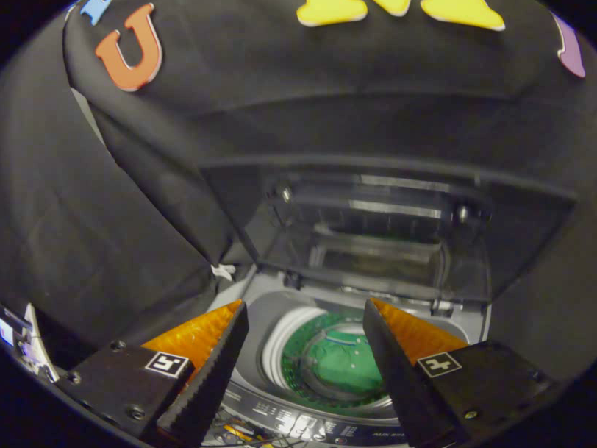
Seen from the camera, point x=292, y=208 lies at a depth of 20.5 centimeters.
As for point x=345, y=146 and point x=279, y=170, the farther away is point x=345, y=146.
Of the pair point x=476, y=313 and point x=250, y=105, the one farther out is point x=250, y=105.
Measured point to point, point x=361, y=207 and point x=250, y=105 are 38.2 centimeters apart.
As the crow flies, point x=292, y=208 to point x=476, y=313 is 30.5 centimeters.
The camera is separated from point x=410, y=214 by 16.2 centimeters.
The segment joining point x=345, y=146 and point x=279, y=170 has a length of 31.4 centimeters.
